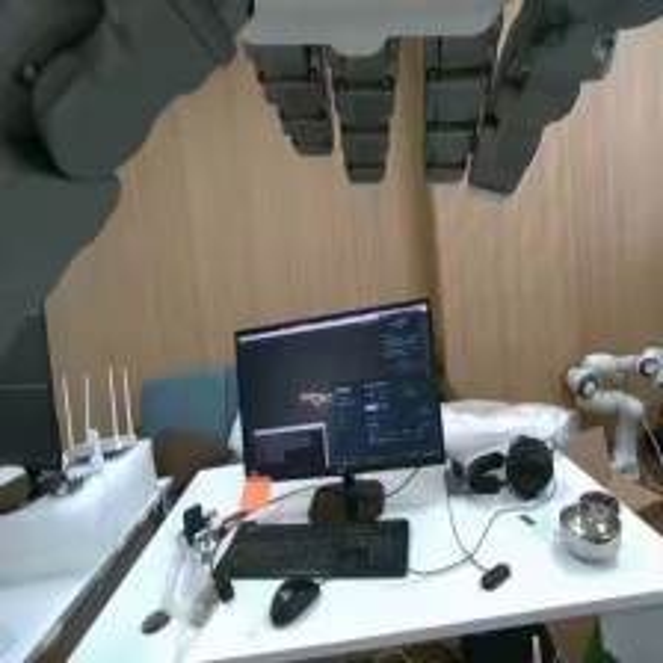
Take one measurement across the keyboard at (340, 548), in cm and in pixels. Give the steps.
Actual size ≈ 44.2 cm
Edges: (225, 551), (406, 547)
Size in pixels = √((406 − 225)² + (551 − 547)²) = 181 px
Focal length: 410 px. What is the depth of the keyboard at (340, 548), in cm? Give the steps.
Depth = focal length × actual size ÷ size in pixels = 410 × 44.2 ÷ 181 = 100.1 cm
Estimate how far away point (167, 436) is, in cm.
250.9
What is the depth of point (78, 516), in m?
1.02
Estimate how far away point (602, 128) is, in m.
2.61
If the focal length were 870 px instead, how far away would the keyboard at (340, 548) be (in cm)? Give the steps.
Depth = focal length × actual size ÷ size in pixels = 870 × 44.2 ÷ 181 = 212.5 cm
